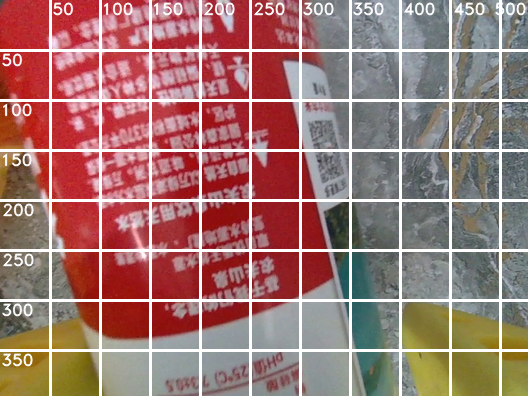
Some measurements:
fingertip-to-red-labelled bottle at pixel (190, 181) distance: 60 mm
